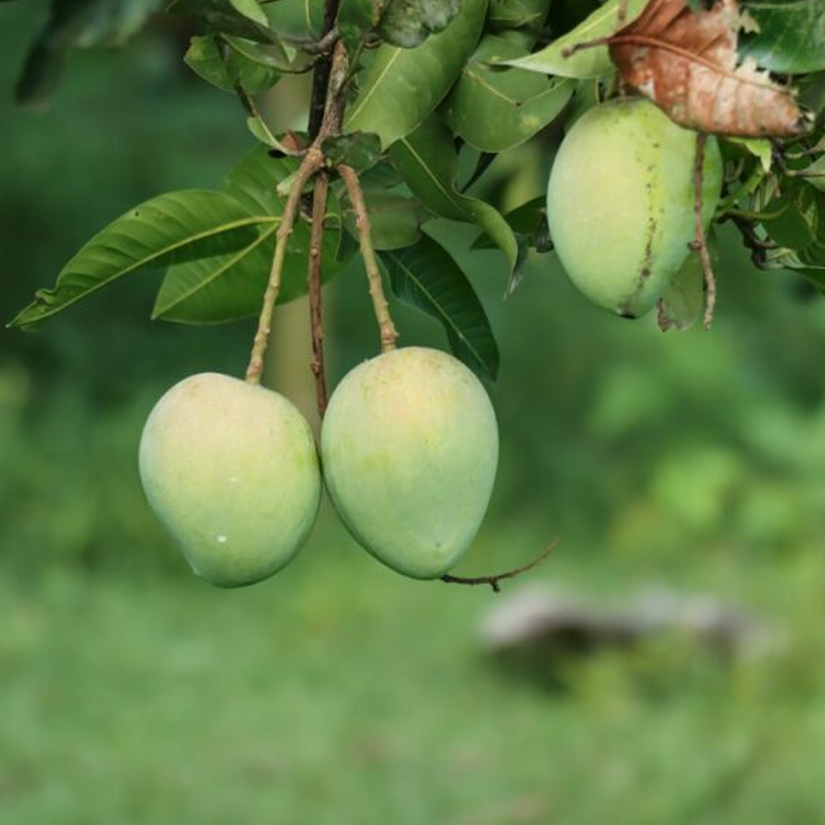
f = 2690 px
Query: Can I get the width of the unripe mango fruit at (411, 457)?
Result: Around 7.4 cm
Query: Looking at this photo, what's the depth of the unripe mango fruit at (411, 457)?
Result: Around 116.0 cm
